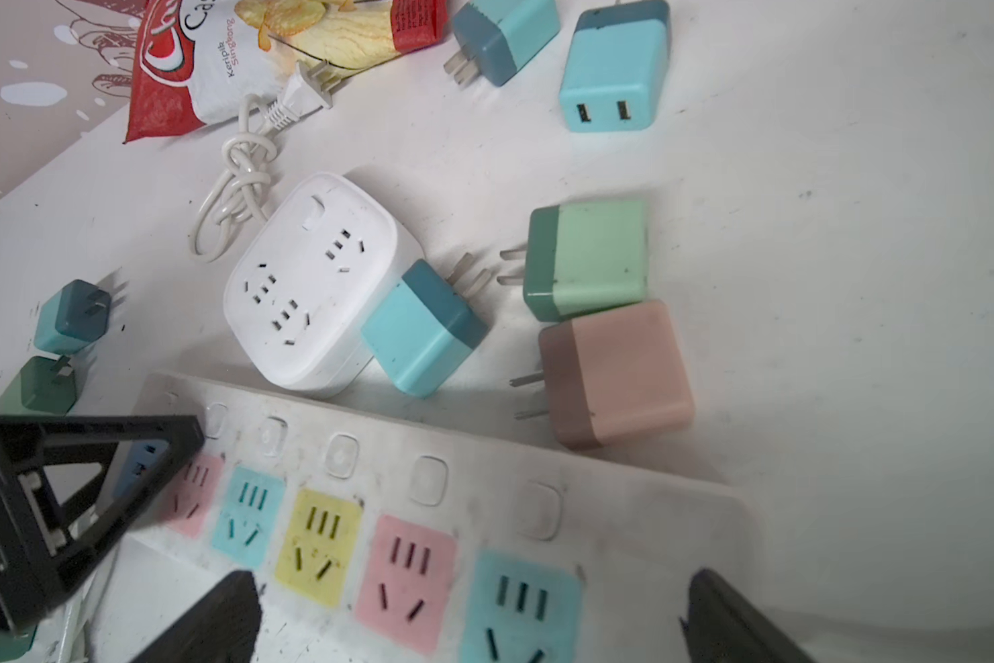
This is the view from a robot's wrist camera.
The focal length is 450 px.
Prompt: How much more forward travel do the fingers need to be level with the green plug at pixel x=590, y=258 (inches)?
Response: 4.0in

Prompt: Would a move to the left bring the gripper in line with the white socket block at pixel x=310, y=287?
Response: yes

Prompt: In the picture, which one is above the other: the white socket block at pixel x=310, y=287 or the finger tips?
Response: the white socket block at pixel x=310, y=287

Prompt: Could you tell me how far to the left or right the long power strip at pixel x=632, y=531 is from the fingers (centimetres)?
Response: right by 4.6cm

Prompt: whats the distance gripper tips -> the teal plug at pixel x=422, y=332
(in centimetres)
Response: 11.1cm

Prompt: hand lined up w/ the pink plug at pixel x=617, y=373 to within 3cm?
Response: no

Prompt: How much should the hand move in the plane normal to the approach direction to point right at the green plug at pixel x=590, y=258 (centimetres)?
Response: right by 4.7cm, up by 3.4cm

